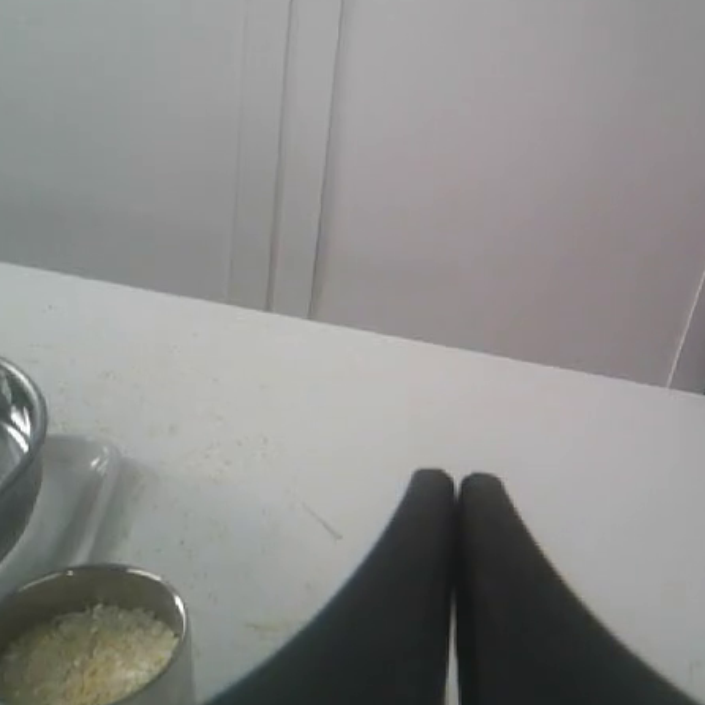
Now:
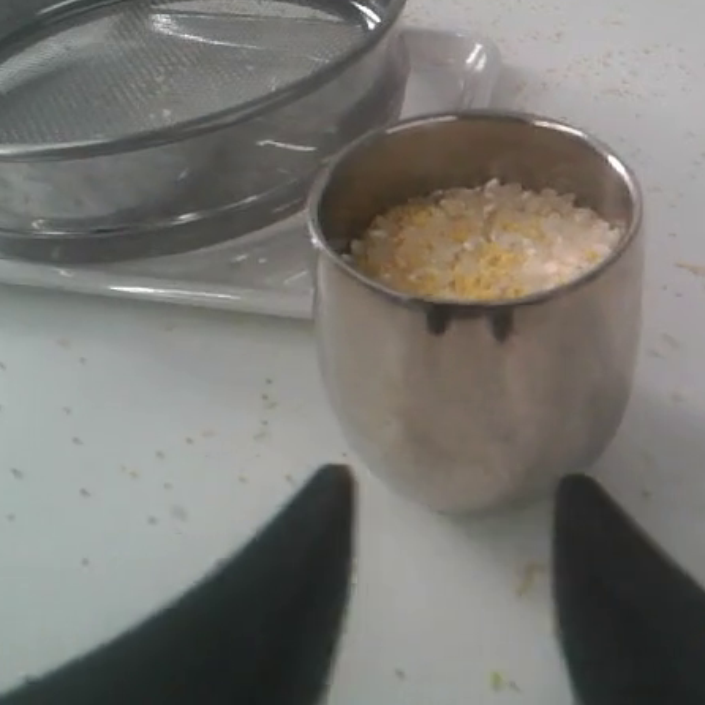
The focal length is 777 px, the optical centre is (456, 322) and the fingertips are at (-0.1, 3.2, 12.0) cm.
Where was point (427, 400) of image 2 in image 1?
out of view
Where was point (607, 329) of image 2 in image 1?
out of view
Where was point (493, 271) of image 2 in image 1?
[93, 680]
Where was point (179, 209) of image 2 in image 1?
out of view
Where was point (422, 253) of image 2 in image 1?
[44, 671]
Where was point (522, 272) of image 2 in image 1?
[112, 679]
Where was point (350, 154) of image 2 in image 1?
out of view
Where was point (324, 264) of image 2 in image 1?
out of view
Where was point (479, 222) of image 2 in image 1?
[86, 641]
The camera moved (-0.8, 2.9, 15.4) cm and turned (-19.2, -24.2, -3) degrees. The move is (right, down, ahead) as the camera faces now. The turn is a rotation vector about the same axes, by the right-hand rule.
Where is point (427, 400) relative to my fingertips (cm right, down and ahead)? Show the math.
In image 1: out of view, so can't triangulate
Estimated depth ≈ 15.3 cm
Right of the camera = (x - centre x) × depth / focal length = (427 - 456) × 15.3 / 777 = -0.6 cm
Down from the camera = (y - centre y) × depth / focal length = (400 - 322) × 15.3 / 777 = 1.5 cm
Offset = (right, down, depth) - fingertips = (-0.6, 1.5, 15.3) - (-0.1, 3.2, 12.0) = (-0.5, -1.7, 3.3) cm
Between the fingers? no
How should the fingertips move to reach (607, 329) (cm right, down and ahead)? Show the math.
In image 1: out of view, so can't triangulate
Estimated depth ≈ 15.5 cm
Right of the camera = (x - centre x) × depth / focal length = (607 - 456) × 15.5 / 777 = 3.0 cm
Down from the camera = (y - centre y) × depth / focal length = (329 - 322) × 15.5 / 777 = 0.1 cm
Offset = (right, down, depth) - fingertips = (3.0, 0.1, 15.5) - (-0.1, 3.2, 12.0) = (3.1, -3.1, 3.5) cm
Between the fingers? no
